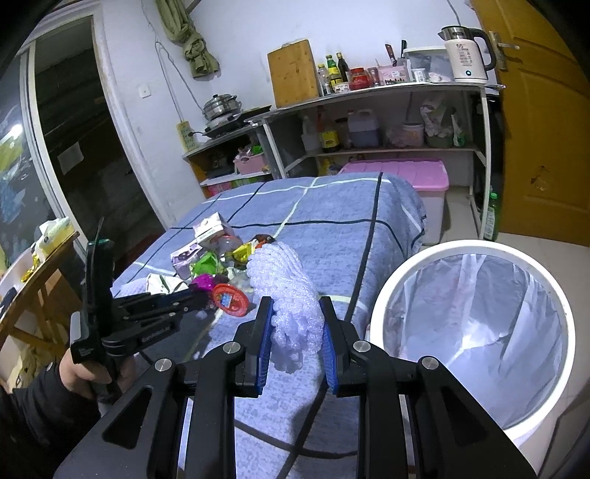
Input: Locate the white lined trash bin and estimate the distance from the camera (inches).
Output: (475, 327), 10.0 in
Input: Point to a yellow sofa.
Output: Yellow sofa not visible
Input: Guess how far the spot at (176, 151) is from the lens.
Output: 51.8 in
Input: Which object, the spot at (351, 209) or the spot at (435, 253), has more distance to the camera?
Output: The spot at (351, 209)
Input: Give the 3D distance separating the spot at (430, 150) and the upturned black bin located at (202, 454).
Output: Upturned black bin not found
